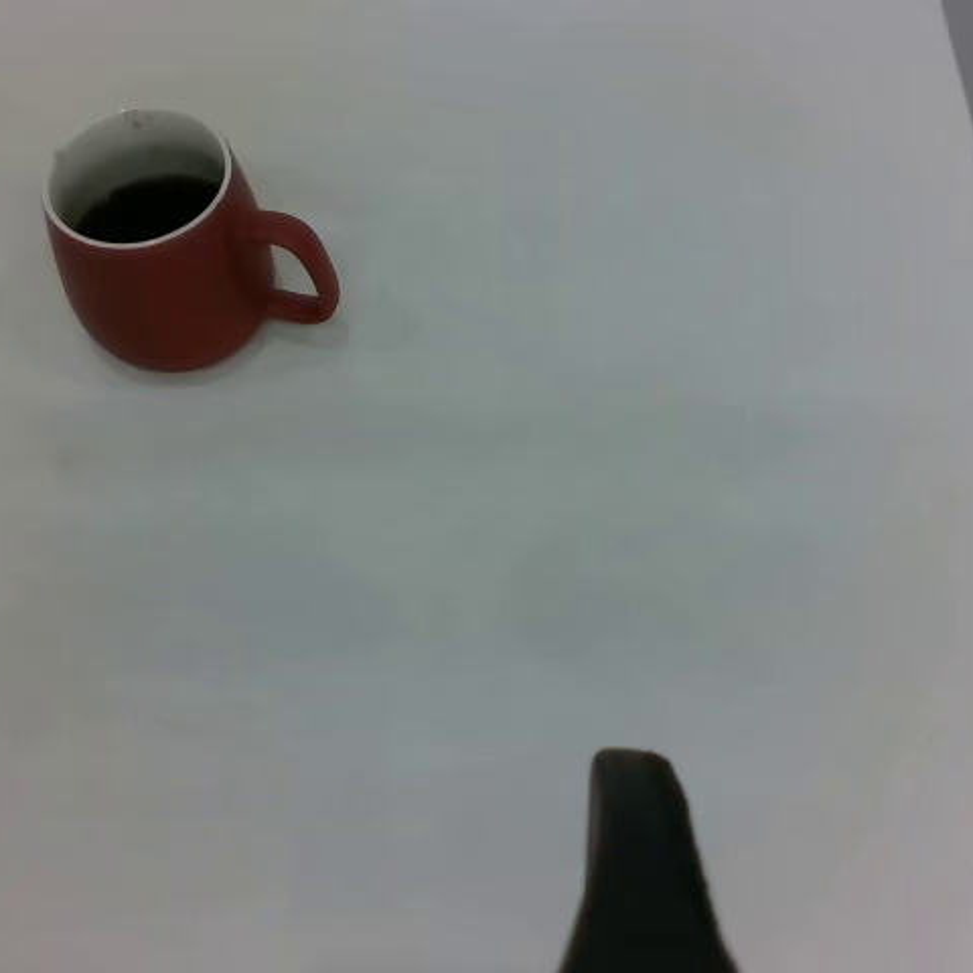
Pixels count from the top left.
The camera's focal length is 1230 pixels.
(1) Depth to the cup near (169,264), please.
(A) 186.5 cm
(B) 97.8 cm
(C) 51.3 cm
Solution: C
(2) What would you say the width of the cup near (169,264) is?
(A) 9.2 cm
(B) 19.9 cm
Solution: A
